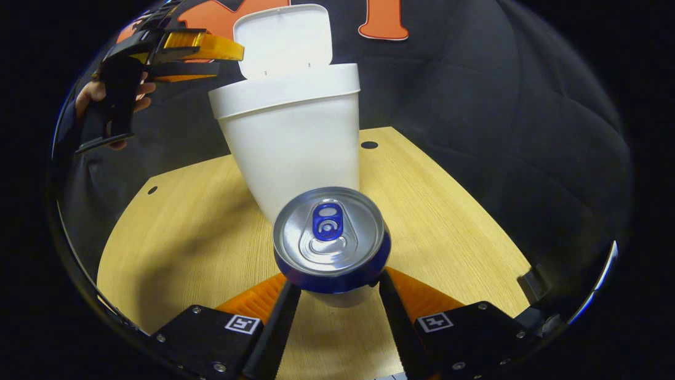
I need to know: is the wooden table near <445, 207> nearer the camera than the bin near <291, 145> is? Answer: no
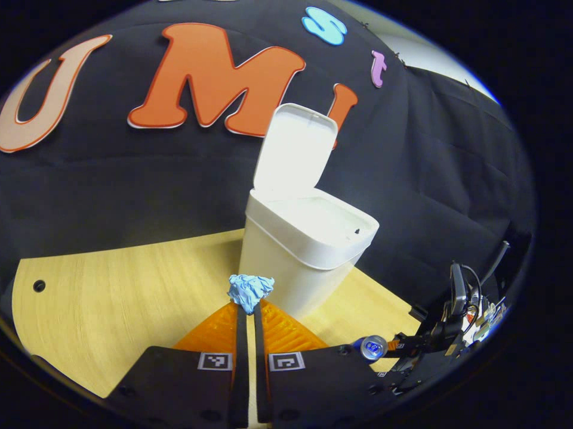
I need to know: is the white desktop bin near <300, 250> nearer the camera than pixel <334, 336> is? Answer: yes
